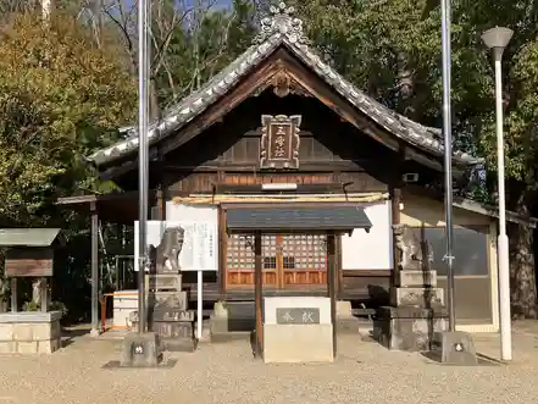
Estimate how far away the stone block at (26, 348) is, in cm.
1171.1
